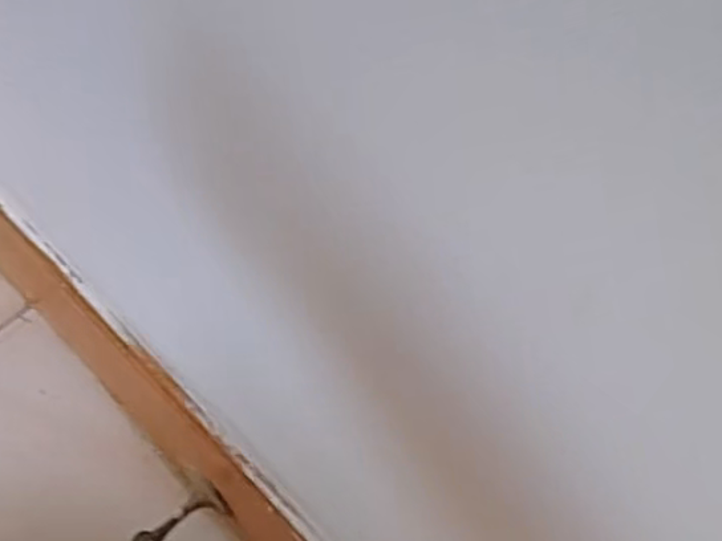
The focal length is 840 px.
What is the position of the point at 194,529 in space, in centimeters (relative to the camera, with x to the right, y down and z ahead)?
(-12.0, 18.7, 59.6)

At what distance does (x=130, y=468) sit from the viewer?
622mm

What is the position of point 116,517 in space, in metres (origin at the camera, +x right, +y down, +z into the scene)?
(-0.180, 0.182, 0.601)

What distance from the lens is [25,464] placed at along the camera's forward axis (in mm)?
617

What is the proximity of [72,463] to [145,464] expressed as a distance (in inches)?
2.19

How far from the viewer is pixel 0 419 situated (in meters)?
0.632

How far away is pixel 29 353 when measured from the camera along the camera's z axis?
2.147 ft

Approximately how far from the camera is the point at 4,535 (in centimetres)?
59.0

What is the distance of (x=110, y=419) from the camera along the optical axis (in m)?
0.644

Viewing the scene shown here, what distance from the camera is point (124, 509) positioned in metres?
0.605

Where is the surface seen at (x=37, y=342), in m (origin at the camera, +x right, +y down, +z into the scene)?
(-0.261, 0.059, 0.658)

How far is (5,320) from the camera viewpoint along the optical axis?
0.662 metres

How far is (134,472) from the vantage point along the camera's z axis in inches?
24.42
